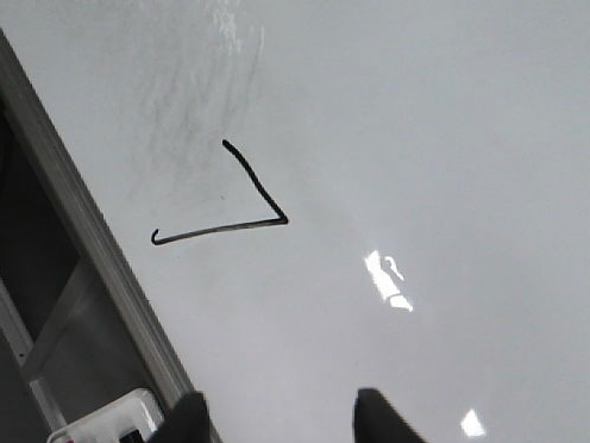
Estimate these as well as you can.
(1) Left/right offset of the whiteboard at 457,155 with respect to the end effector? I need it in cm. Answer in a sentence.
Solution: Lining my fingers up with the whiteboard at 457,155 takes a sideways move of 8.6 centimetres right.
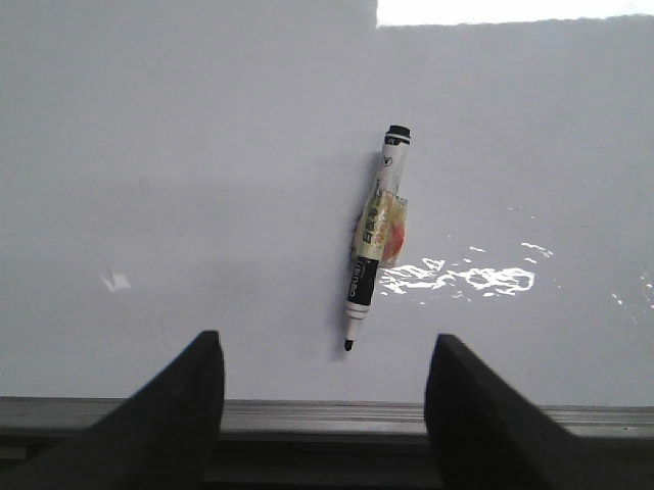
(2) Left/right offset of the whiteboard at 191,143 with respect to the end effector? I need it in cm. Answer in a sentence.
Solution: Lining my fingers up with the whiteboard at 191,143 takes a sideways move of 8.3 centimetres left.
